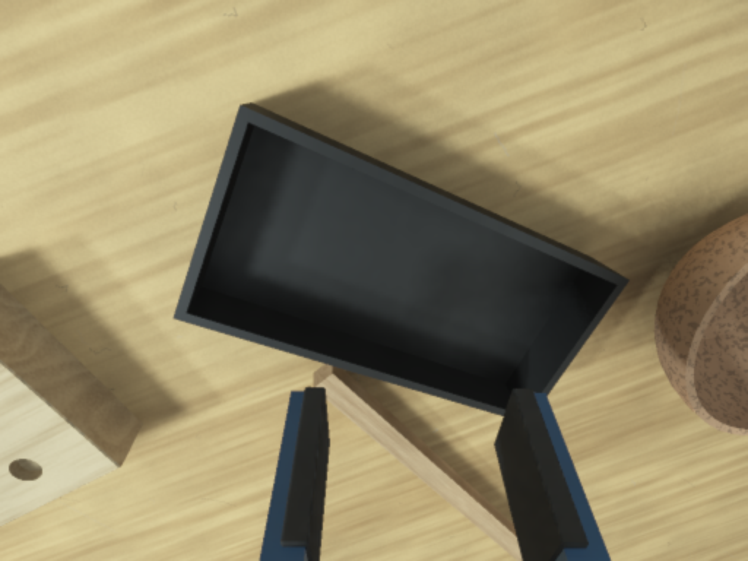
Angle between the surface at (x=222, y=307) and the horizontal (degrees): 90 deg
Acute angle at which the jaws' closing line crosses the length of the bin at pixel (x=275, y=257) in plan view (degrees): 24 deg
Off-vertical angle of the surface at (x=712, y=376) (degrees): 35 deg
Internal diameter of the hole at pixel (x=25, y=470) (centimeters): 1.0 cm
